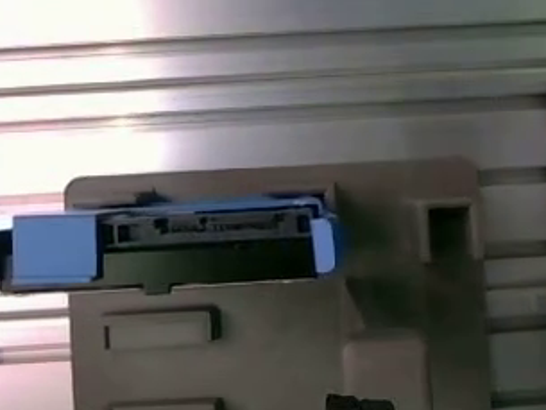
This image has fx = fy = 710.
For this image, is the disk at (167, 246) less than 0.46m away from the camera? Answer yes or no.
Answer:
Yes
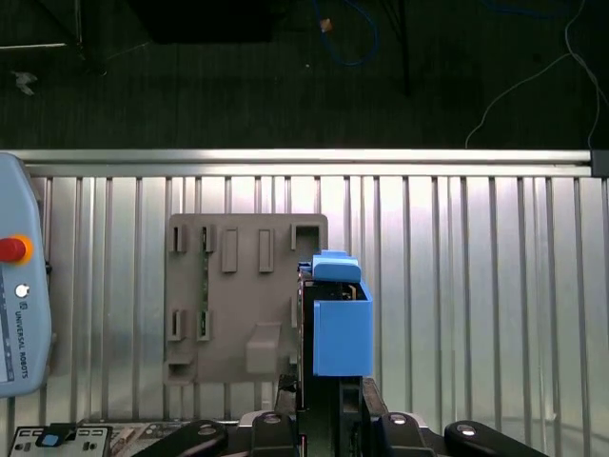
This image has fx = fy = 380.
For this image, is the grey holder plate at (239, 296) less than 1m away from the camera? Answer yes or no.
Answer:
Yes
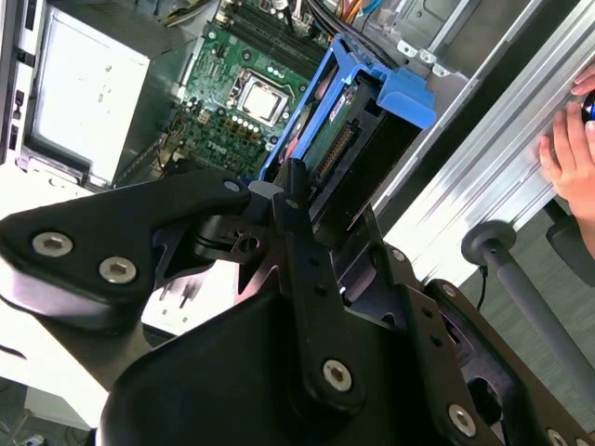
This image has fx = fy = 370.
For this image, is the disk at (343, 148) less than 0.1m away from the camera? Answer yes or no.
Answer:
No
